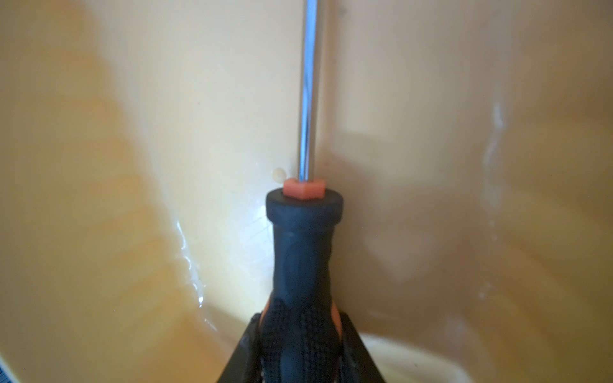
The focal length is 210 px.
### What's the z-distance of the spot at (125, 213) from the camera? Measure in centimetres.
around 9.9 cm

### What distance separates the spot at (284, 99) from the camera? Measure in centimetres.
around 7.7 cm

### Determine the distance from the spot at (284, 99) to the spot at (205, 160). Measure in centimetres.
around 4.4 cm

### In this picture, how far from the camera is the spot at (308, 155)? Measure in centimetres.
around 8.0 cm

### Depth estimate for the spot at (352, 144), please. Measure in centimetres.
around 7.6 cm

### Check whether the spot at (238, 24) lies at a greater depth than the spot at (239, 239).
no

### How far apart, point to point, are the spot at (238, 24) and the spot at (125, 213)? Measure in centimetres.
around 9.0 cm

### What's the distance between the spot at (308, 155) and the spot at (239, 239)? Measure in centimetres.
around 5.7 cm

